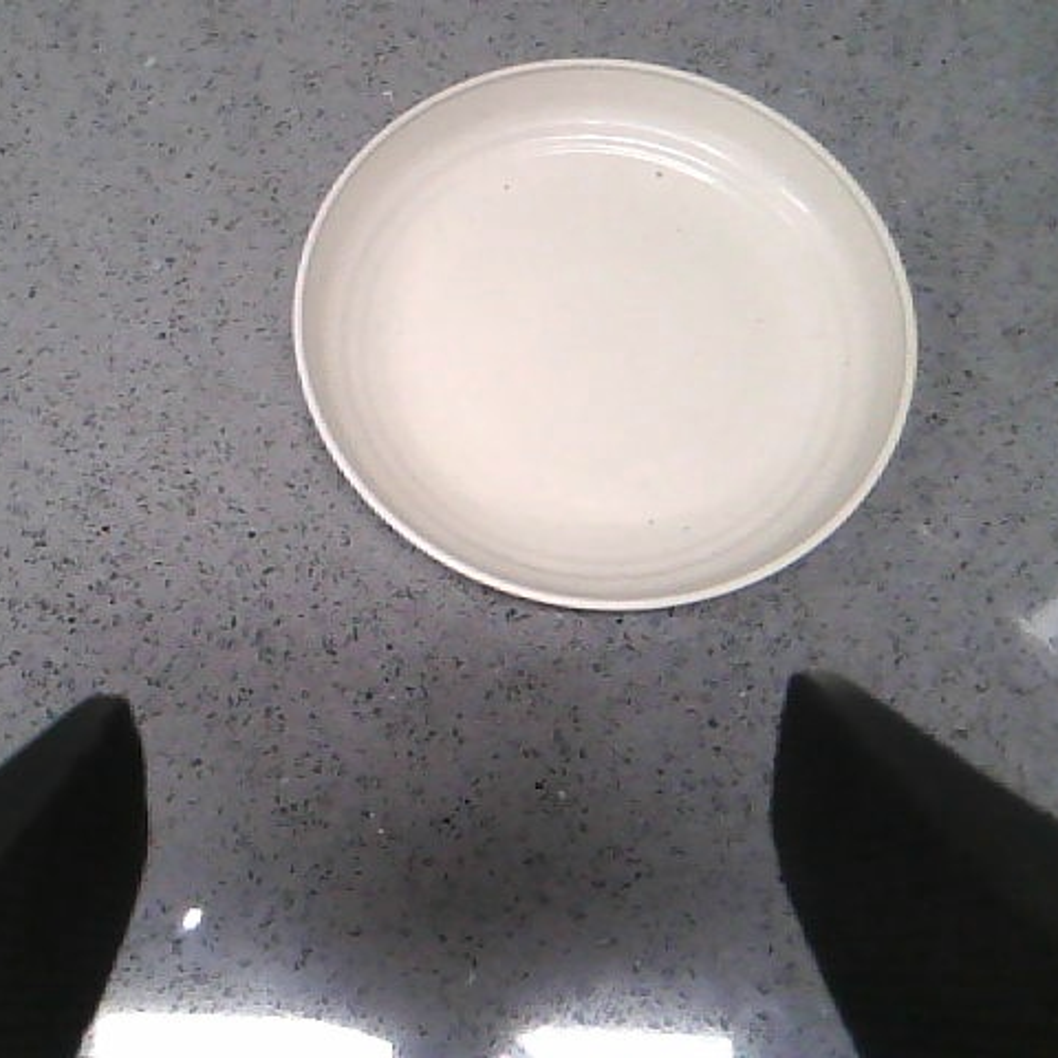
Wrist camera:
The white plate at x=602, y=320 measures 7.6in across.
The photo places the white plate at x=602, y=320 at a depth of 14.4in.
